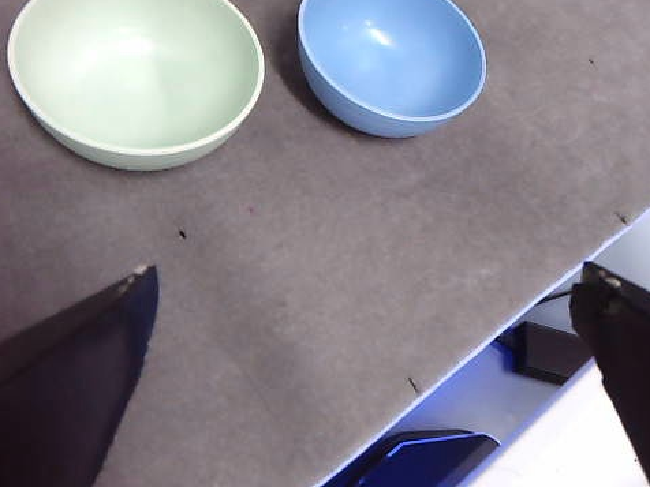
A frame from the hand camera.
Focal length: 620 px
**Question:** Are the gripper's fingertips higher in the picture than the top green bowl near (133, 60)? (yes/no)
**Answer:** No

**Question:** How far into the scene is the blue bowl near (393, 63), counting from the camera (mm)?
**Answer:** 482 millimeters

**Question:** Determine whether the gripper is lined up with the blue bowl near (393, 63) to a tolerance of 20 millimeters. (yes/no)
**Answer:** No

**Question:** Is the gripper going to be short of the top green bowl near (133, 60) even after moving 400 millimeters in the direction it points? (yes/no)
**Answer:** No

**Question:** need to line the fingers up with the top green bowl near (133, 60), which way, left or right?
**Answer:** Left

